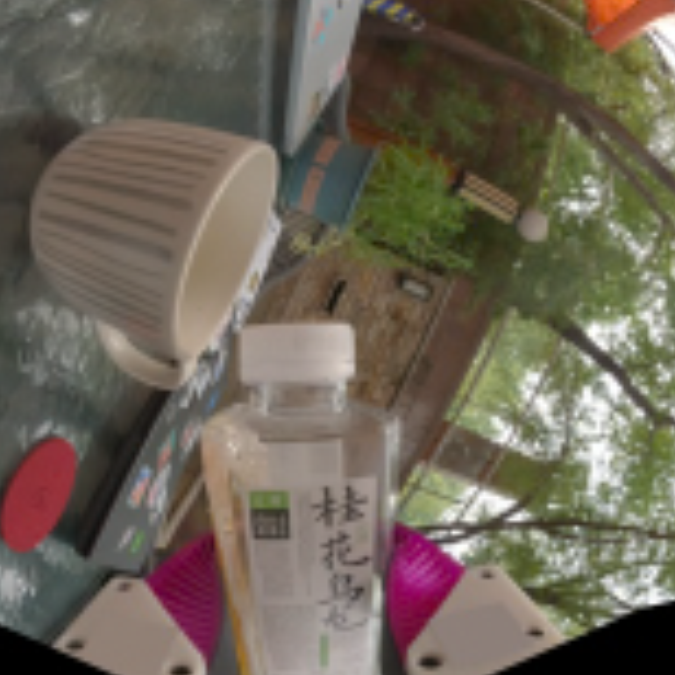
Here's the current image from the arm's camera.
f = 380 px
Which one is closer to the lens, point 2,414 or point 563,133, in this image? Point 2,414.
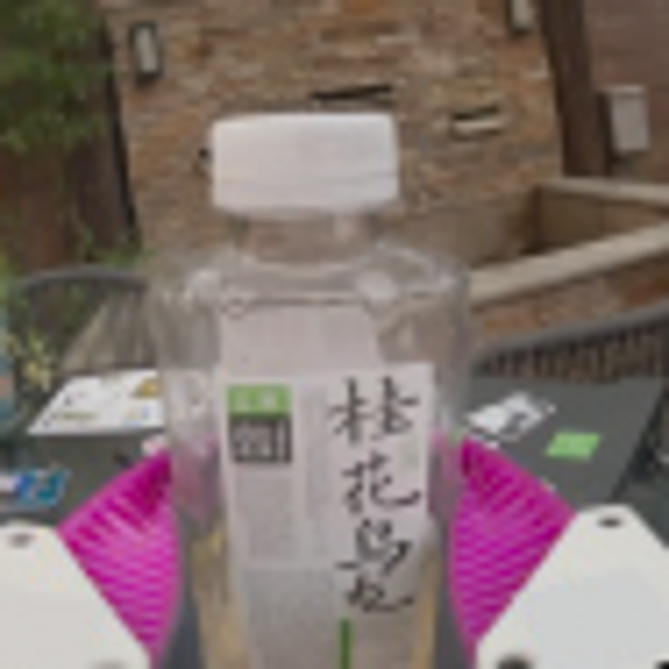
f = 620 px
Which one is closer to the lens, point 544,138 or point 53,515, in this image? Point 53,515.
